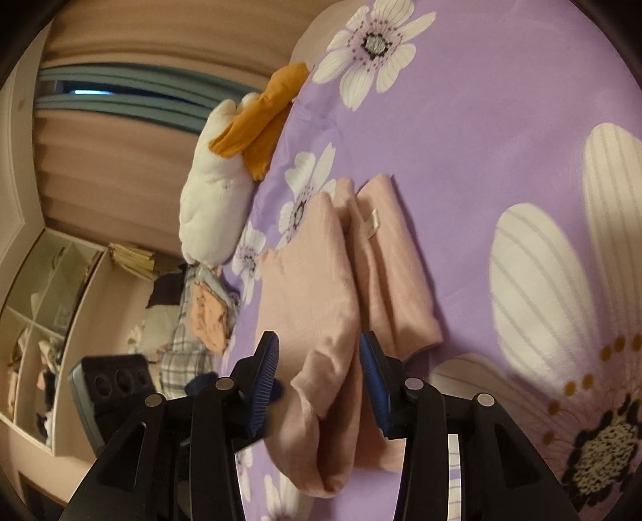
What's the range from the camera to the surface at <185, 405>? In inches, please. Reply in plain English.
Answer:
The depth is 2.7 in.
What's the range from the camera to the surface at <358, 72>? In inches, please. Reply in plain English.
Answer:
The depth is 11.8 in.
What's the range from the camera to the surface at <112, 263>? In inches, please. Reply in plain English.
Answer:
The depth is 58.7 in.
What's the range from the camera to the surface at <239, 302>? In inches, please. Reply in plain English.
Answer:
The depth is 29.8 in.
